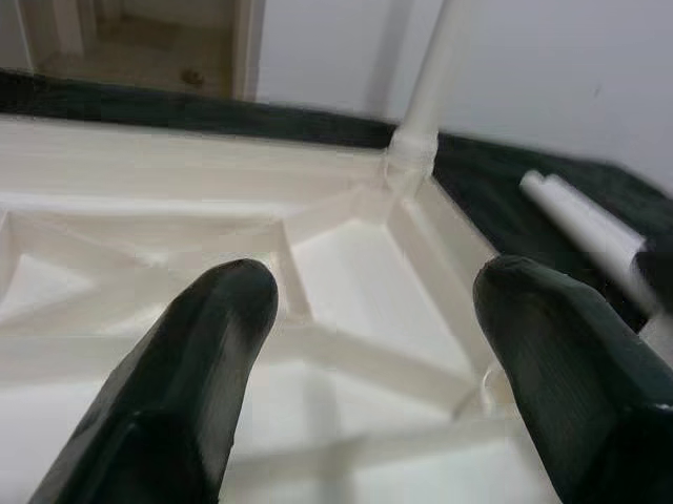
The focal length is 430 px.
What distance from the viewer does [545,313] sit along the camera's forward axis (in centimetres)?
7.5

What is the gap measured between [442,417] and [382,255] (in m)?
0.144

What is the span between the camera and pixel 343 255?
0.328 metres

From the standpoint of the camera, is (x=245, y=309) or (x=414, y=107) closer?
(x=245, y=309)

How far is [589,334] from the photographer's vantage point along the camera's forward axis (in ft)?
0.215

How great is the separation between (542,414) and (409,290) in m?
0.240

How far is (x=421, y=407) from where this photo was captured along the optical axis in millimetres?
226

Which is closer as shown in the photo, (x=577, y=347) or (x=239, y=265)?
(x=577, y=347)

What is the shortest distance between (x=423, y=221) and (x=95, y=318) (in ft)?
0.811

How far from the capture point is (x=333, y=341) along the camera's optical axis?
22.9 centimetres

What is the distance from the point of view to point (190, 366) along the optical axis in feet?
0.200

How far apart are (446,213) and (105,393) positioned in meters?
0.312

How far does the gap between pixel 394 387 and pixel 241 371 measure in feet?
0.548

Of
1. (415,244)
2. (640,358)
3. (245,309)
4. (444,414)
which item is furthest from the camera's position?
(415,244)

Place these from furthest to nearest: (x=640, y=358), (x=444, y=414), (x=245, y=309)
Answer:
(x=444, y=414) > (x=245, y=309) > (x=640, y=358)

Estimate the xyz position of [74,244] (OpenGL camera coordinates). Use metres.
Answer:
(-0.152, 0.003, -0.244)

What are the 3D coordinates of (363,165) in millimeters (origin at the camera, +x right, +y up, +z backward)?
(20, 77, -391)

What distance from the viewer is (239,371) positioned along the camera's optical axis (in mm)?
78

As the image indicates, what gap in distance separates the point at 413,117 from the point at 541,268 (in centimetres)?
31.4

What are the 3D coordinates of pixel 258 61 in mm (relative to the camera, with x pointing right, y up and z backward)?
(-101, 231, -524)

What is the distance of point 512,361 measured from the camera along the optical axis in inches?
3.28

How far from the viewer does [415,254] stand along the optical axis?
1.104 ft

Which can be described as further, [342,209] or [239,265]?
[342,209]
